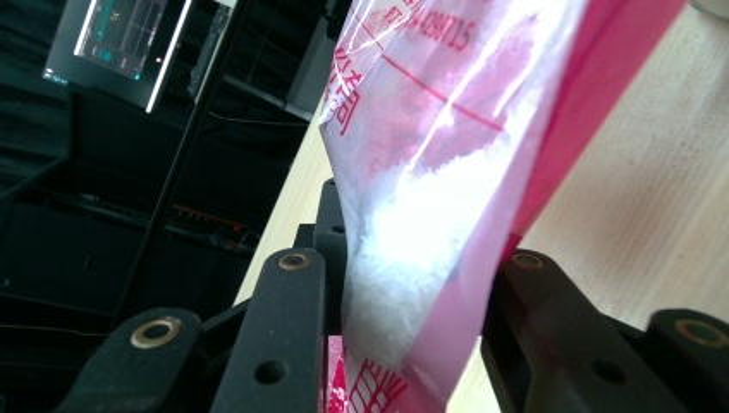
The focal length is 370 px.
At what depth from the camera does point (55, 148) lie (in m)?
1.697

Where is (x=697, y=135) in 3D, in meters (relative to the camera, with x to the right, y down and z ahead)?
(0.128, -0.027, 0.142)

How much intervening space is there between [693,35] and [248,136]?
5.648 feet

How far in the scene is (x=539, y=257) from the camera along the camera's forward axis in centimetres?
8.1

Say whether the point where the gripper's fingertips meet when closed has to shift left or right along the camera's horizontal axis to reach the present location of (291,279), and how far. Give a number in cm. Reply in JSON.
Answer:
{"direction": "left", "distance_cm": 2.4}

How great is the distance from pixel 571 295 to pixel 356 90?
0.069m

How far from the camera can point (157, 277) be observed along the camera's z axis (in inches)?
54.71

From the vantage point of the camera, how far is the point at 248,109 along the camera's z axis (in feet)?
5.386

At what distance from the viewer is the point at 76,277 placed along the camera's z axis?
136.8 cm

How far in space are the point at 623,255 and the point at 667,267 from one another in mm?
16

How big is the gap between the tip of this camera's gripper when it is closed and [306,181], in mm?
371

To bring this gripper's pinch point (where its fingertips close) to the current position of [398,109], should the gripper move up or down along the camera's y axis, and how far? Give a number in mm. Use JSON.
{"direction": "up", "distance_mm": 29}

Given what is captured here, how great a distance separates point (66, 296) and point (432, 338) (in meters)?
1.746

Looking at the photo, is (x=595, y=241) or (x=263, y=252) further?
(x=263, y=252)

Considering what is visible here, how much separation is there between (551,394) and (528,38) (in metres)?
0.052

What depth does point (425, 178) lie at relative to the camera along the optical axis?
71 mm

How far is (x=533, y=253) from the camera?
8.2 centimetres

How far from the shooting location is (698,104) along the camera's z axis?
0.475 ft

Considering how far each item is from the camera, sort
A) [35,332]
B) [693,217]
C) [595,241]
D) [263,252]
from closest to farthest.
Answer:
1. [693,217]
2. [595,241]
3. [263,252]
4. [35,332]

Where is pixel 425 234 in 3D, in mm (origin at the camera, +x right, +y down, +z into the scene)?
(11, 5, 69)

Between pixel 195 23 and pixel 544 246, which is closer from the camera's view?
pixel 544 246

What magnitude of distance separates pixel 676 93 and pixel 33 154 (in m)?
2.235

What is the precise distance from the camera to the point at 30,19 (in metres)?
1.542

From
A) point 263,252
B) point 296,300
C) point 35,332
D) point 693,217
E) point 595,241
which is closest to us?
point 296,300

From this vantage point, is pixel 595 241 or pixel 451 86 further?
pixel 595 241

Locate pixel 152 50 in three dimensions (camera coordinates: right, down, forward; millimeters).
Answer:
(-792, -582, 1382)

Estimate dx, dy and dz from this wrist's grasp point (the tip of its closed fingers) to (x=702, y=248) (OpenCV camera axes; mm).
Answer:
(110, 7, 17)
